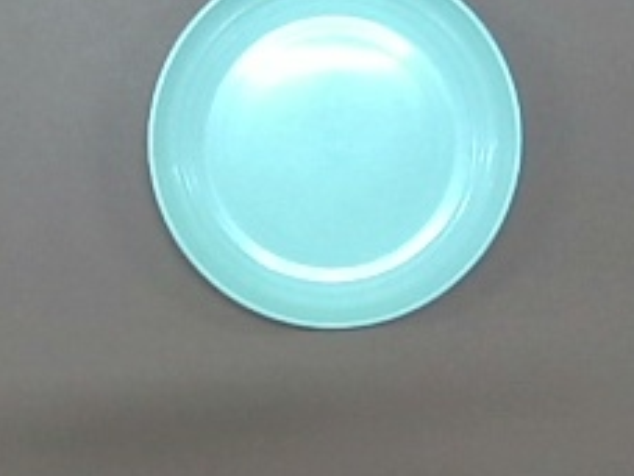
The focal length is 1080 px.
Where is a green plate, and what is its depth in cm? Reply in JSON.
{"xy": [337, 104], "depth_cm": 58.8}
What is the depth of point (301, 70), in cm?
58.5
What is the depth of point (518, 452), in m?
0.617
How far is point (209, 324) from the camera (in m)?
0.604
